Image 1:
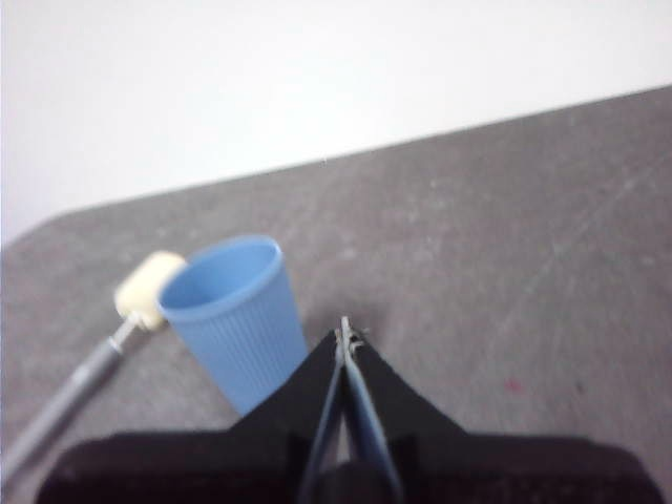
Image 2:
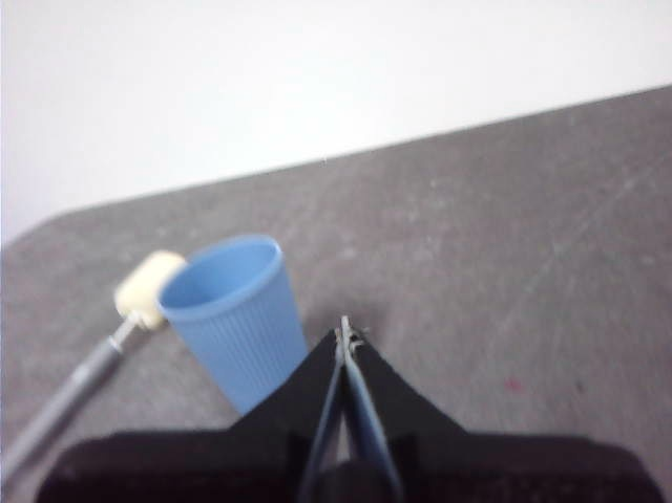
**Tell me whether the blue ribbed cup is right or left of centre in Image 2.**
Left.

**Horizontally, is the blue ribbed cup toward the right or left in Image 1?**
Left.

